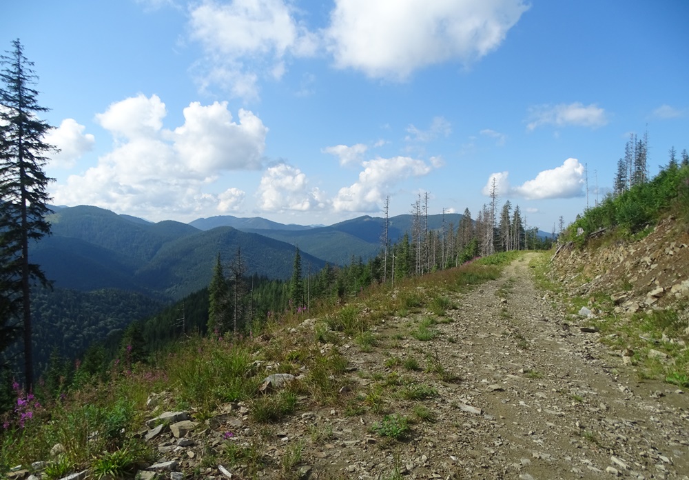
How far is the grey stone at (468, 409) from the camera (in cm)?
510.2
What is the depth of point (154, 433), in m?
4.473
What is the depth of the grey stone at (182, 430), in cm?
448.8
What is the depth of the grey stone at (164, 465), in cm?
366.6
